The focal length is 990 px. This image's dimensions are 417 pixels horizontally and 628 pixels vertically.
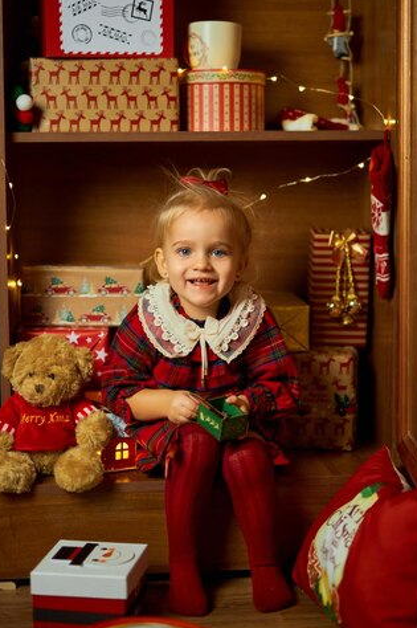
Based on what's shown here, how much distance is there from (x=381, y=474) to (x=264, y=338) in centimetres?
40

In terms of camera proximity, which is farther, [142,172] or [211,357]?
[142,172]

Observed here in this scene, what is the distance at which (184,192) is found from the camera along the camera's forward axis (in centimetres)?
201

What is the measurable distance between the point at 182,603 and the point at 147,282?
2.51ft

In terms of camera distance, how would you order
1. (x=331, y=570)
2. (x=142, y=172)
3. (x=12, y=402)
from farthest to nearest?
1. (x=142, y=172)
2. (x=12, y=402)
3. (x=331, y=570)

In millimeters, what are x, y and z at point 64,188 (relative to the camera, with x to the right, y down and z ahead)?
(-350, -303, 2399)

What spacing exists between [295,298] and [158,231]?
1.41 ft

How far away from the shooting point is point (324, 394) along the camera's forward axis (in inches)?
86.7

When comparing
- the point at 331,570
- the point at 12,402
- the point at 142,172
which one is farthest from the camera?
the point at 142,172

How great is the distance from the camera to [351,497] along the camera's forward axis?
1.80 meters

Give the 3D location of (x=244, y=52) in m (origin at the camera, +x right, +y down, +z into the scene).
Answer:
(0.09, -0.63, 2.36)

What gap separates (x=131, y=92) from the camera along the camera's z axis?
211cm

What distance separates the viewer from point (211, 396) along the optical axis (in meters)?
2.01

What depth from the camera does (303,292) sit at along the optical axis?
8.06 feet

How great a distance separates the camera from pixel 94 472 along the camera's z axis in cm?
190

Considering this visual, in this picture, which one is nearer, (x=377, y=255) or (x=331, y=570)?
(x=331, y=570)

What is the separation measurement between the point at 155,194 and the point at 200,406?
2.38 feet

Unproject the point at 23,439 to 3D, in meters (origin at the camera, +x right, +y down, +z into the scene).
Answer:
(-0.36, 0.25, 1.96)

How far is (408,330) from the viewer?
1.92m

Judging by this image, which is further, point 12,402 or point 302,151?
point 302,151

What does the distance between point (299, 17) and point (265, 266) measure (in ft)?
1.98

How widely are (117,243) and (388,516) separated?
1.09m

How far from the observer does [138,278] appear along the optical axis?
2.20m
